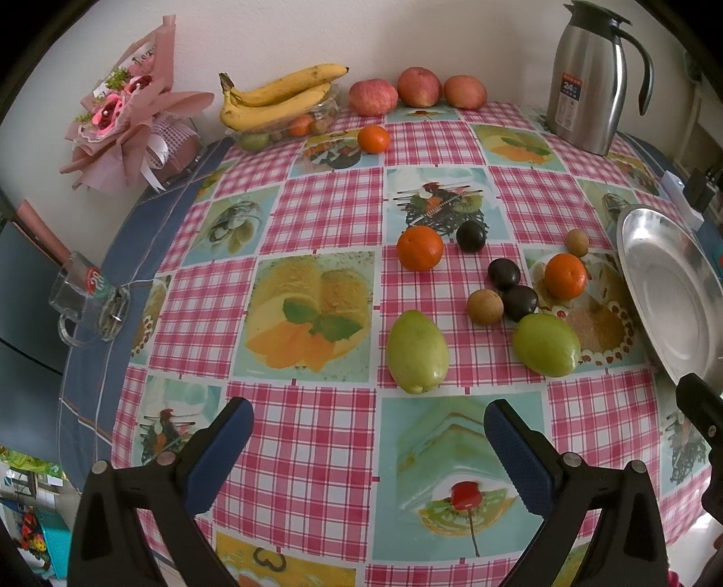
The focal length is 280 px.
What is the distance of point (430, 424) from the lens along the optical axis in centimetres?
16.9

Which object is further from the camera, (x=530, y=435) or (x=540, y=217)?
(x=540, y=217)

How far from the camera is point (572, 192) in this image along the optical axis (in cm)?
23.7

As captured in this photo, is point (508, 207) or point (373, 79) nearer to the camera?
point (508, 207)

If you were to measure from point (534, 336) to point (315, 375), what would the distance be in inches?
6.02

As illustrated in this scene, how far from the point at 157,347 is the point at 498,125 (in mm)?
540

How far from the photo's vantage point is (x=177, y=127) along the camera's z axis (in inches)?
12.22

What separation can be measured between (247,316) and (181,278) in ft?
0.42

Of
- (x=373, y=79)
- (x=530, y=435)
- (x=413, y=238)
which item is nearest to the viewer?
(x=530, y=435)

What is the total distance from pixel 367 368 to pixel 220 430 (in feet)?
0.41

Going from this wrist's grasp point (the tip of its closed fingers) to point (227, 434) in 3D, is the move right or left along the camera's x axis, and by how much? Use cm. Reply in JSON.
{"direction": "left", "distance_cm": 4.8}

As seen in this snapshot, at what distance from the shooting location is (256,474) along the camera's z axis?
16.7cm

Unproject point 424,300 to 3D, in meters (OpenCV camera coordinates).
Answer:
(0.044, -0.014, 0.210)

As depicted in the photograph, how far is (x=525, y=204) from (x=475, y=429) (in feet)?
0.74

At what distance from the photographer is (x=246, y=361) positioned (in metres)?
0.21

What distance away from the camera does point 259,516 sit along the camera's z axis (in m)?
0.15

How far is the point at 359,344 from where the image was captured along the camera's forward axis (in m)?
0.20

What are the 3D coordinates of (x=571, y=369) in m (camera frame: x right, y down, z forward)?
(0.133, 0.033, 0.143)

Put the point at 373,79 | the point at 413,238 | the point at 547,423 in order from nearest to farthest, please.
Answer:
the point at 547,423
the point at 413,238
the point at 373,79

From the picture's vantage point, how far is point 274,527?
0.15m

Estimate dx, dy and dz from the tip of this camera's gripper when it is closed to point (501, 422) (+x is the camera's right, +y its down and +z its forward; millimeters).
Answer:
(50, 4, -42)

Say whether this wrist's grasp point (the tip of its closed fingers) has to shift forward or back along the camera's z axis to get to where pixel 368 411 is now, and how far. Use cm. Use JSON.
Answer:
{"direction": "forward", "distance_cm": 4.9}

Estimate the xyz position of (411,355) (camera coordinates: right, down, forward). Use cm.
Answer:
(2.6, 2.2, 15.9)

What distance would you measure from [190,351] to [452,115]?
477mm

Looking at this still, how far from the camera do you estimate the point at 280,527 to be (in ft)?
0.48

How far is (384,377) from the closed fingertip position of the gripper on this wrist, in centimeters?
6.0

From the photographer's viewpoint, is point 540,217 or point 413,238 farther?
point 540,217
